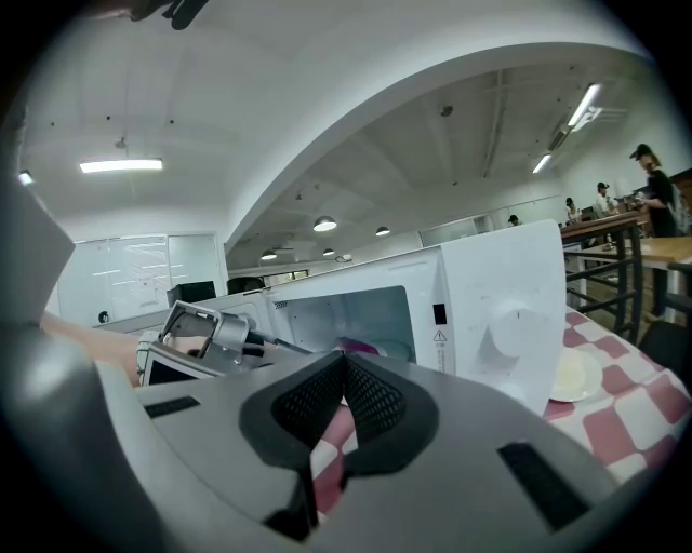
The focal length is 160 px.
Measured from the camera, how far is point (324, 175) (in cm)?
315.0

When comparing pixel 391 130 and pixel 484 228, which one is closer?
pixel 391 130

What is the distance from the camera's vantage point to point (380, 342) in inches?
16.13

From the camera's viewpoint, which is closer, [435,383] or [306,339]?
[435,383]

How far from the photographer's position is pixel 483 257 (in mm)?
102

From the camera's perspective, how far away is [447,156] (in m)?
2.795

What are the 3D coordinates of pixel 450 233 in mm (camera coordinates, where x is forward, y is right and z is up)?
(4688, 3281, 1326)

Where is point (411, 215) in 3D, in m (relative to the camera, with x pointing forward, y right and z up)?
(4.998, 2.067, 1.957)

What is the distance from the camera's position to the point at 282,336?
331 millimetres

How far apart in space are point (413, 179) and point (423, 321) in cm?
464.2

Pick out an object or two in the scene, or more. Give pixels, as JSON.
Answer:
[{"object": "small saucer", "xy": [568, 378]}]

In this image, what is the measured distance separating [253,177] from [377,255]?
15.867 ft

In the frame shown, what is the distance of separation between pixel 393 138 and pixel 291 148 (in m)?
2.100

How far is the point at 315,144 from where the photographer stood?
3.819 feet

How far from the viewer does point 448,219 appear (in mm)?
4424

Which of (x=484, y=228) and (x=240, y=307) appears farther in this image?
(x=484, y=228)

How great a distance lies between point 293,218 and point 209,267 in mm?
2491

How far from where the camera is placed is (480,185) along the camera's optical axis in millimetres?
3667
